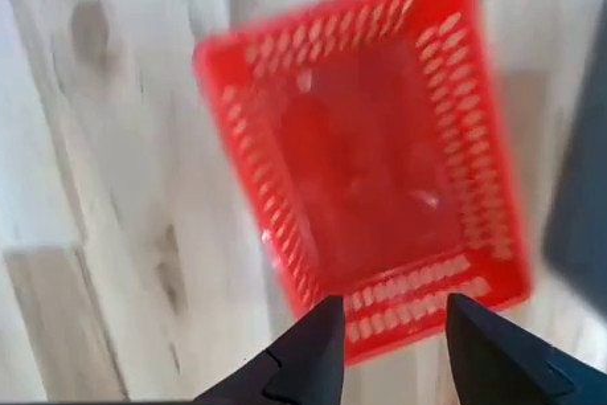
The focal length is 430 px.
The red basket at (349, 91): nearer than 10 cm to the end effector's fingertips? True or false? false
